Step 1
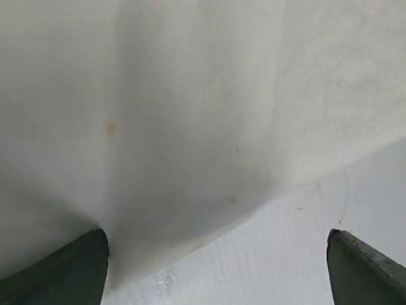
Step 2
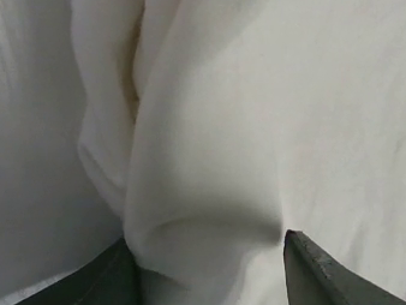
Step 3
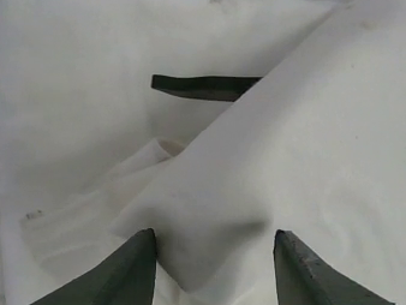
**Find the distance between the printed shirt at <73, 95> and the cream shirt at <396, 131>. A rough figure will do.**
14 cm.

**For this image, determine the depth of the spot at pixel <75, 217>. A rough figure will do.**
18 cm.

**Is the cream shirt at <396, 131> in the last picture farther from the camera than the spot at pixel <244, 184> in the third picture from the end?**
Yes.

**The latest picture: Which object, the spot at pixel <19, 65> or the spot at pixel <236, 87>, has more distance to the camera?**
The spot at pixel <236, 87>.

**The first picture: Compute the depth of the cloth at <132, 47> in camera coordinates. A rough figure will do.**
13 cm.

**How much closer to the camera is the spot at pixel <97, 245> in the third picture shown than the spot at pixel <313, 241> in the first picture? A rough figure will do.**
4 cm.

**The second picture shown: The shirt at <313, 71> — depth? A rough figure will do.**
15 cm.

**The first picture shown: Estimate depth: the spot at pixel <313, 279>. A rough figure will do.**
22 cm.

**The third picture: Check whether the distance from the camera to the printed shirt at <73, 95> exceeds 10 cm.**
Yes.

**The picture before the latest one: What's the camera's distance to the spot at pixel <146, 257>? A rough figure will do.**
12 cm.

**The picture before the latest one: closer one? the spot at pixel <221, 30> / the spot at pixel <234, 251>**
The spot at pixel <221, 30>.

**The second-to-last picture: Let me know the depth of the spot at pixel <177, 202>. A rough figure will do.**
12 cm.

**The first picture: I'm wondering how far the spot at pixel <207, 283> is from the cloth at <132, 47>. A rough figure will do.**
10 cm.

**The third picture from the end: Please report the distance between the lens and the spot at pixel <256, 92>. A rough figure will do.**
17 cm.

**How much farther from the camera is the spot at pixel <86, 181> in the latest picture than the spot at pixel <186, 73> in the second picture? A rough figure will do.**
9 cm.

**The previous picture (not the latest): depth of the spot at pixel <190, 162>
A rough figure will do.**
11 cm.

